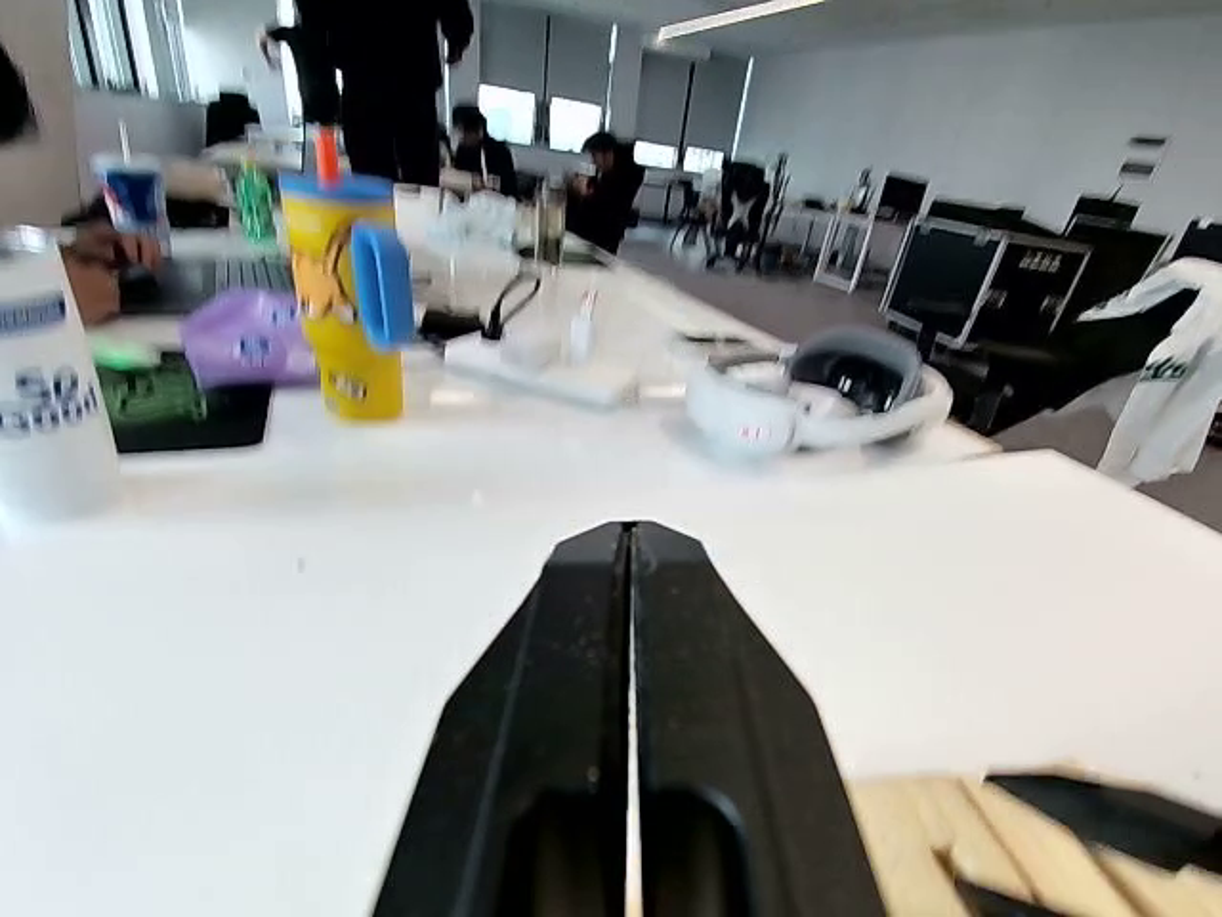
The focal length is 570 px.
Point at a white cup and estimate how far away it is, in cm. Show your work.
Pixel: (58, 440)
Endpoints: (59, 256), (59, 518)
Span in the image = 518 - 256 = 262 px
Real span: about 15.4 cm
Distance = focal length * real span / span in the image = 570 * 15.4 / 262 = 33.5 cm
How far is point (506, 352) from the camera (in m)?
0.631
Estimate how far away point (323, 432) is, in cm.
51.0
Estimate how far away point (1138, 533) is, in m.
0.536
